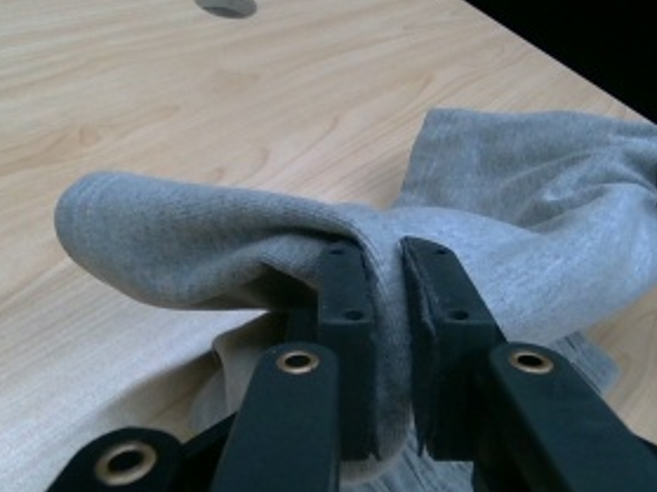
The spot at 526,309 has a depth from the camera of 0.134 meters.
The distance from the camera to the spot at 255,17 comes out to 0.407 meters.
Relative to the camera, the spot at 102,109 is deeper than the spot at 246,281 by 0.171 meters.
Comparing the spot at 104,208 and the spot at 38,102, the smaller distance from the camera belongs to the spot at 104,208.
The spot at 43,81 sits 0.302 meters from the camera.
Measured in 3D, the distance from the spot at 255,17 to the spot at 526,309 is 0.355 meters.
